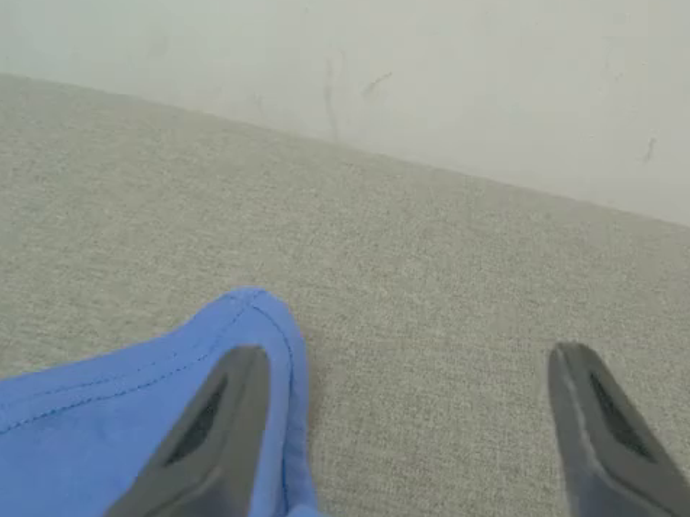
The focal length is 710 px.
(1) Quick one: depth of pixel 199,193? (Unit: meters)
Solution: Roughly 0.352m.
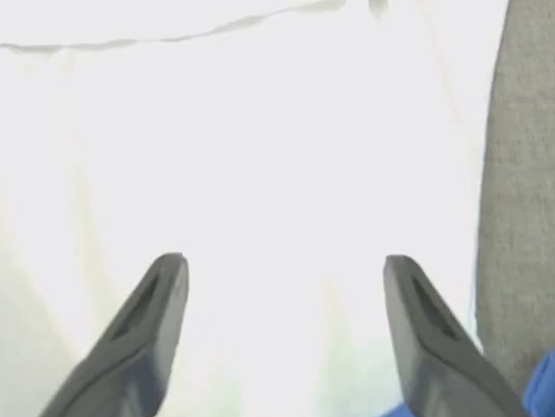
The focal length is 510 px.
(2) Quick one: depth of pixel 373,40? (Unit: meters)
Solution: Roughly 0.225m.
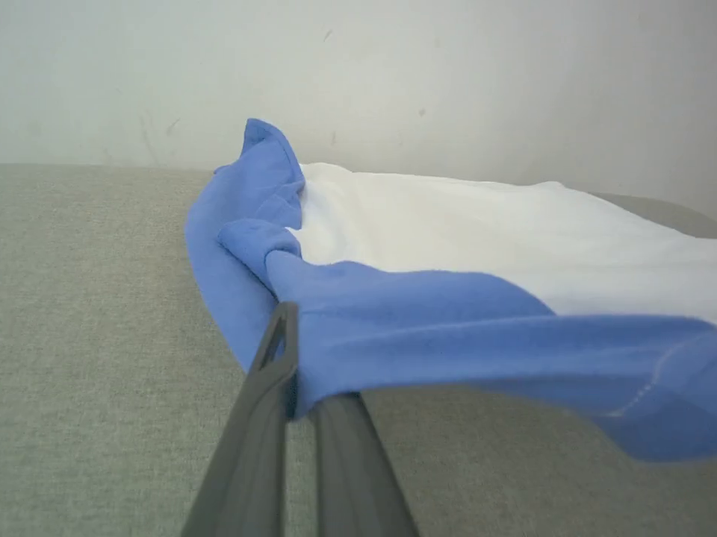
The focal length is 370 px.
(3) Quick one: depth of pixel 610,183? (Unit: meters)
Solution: Roughly 0.711m.
